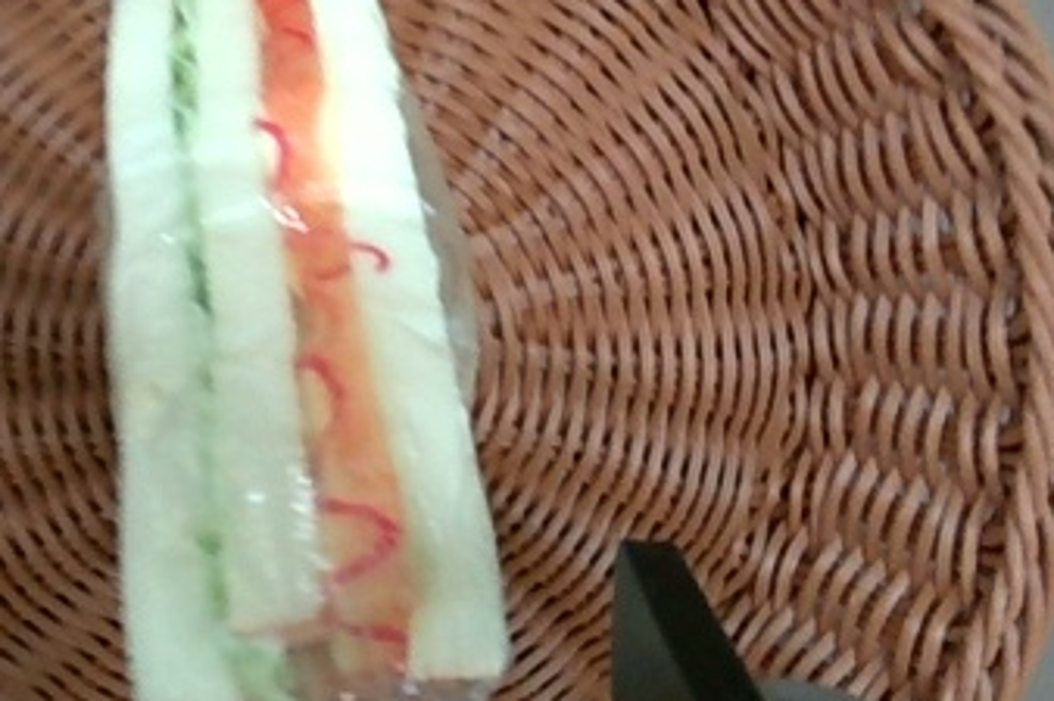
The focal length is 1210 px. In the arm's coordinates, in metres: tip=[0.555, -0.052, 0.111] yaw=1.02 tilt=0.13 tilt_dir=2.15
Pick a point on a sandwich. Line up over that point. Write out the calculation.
Sandwich: at (279, 366)
Spot straight below the gripper: (268, 562)
Error right in the image ≈ 0.002 m
Error up in the image ≈ 0.027 m
Image right, in the arm's axes = (cos(yaw), sin(yaw)) = (cos(1.02), sin(1.02)) = (0.523, 0.852)
Image up, in the arm's axes = (-sin(yaw), cos(yaw)) = (-0.852, 0.523)
Move = error right · image right + error up · image up = 0.002 · (0.523, 0.852) + 0.027 · (-0.852, 0.523) = (-0.022, 0.016) m
Target = tip + move = (0.555, -0.052) + (-0.022, 0.016) = (0.533, -0.036) m
Distance to move = √((-0.022)² + 0.016²) = 0.027 m
Lined up to begin with (within 0.02 m)? 0.027 ≥ 0.02, so no
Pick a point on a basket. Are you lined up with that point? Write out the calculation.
Basket: at (787, 191)
Spot straight below the gripper: (268, 562)
Error right in the image ≈ 0.113 m
Error up in the image ≈ 0.042 m
Image right, in the arm's axes = (cos(yaw), sin(yaw)) = (cos(1.02), sin(1.02)) = (0.523, 0.852)
Image up, in the arm's axes = (-sin(yaw), cos(yaw)) = (-0.852, 0.523)
Move = error right · image right + error up · image up = 0.113 · (0.523, 0.852) + 0.042 · (-0.852, 0.523) = (0.023, 0.118) m
Target = tip + move = (0.555, -0.052) + (0.023, 0.118) = (0.578, 0.066) m
Distance to move = √(0.023² + 0.118²) = 0.120 m
Lined up (within 0.02 m)? 0.120 ≥ 0.02, so no
